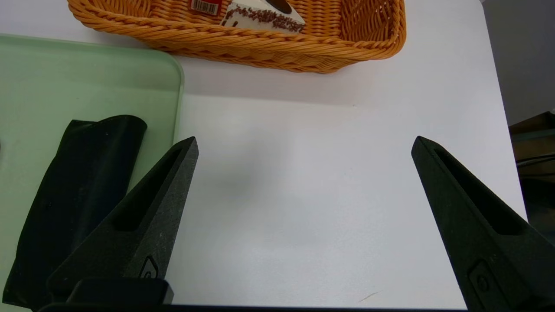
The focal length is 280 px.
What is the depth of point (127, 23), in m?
0.225
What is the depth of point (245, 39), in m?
0.235
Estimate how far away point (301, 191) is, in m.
0.298
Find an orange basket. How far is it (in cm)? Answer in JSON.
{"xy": [353, 33], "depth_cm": 32.7}
